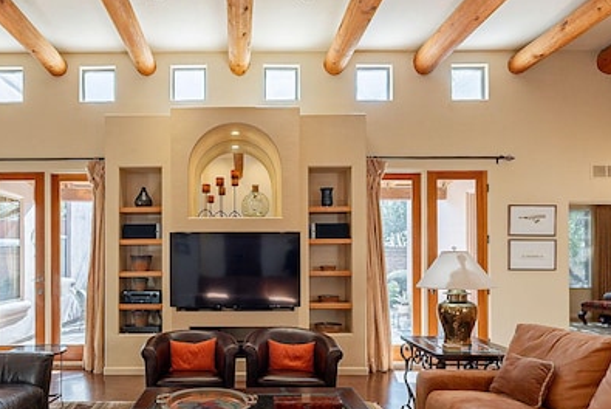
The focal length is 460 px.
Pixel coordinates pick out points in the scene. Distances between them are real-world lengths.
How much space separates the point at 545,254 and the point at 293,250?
3.26 meters

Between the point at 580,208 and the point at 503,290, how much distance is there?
162 inches

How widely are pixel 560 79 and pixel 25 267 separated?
23.6ft

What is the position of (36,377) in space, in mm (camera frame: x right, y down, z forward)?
(-2069, 1323, 3137)

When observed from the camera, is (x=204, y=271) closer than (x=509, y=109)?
Yes

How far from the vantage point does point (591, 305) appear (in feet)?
29.0

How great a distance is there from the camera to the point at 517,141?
637 centimetres

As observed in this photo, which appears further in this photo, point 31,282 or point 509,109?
point 509,109

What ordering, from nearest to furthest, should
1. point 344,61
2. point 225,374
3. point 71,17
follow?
point 225,374 < point 71,17 < point 344,61

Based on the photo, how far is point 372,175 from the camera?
19.2 ft

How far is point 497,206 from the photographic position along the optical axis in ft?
20.5

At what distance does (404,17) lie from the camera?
17.9ft

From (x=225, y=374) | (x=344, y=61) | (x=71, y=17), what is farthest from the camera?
(x=344, y=61)

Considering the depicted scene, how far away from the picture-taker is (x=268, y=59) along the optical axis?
5.94m

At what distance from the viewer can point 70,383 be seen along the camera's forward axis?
15.0 ft

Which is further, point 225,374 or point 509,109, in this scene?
point 509,109

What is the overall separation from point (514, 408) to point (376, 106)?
4.13 meters

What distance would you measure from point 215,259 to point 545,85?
15.3 ft

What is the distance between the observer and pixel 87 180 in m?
5.64

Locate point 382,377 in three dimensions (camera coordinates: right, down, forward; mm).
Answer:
(874, 2022, 5379)

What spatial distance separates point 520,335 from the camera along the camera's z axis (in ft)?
11.1

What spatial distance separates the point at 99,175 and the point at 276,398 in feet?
12.5

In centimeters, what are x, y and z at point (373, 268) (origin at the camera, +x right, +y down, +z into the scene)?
(80, 81, 579)
